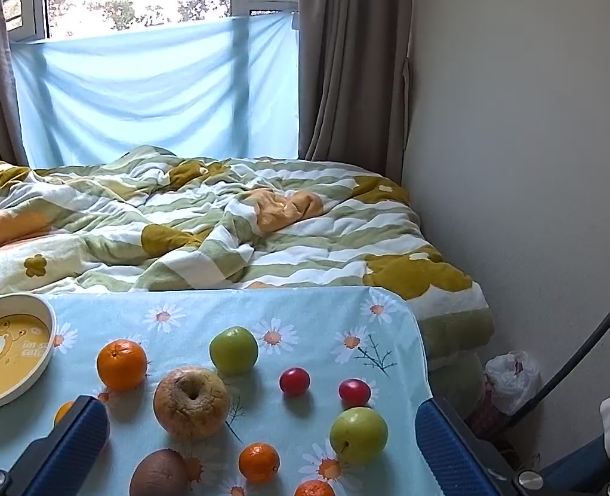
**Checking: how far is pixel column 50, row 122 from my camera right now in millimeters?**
Somewhere near 1361 mm.

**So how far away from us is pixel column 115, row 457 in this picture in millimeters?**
Close to 279 mm.

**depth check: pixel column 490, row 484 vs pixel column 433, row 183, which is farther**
Pixel column 433, row 183 is further.

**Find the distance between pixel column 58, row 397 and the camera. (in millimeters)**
Approximately 323 mm.

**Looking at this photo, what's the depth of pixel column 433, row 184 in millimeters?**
1252 mm, roughly.

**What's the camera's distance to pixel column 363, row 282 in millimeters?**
Depth: 749 mm.

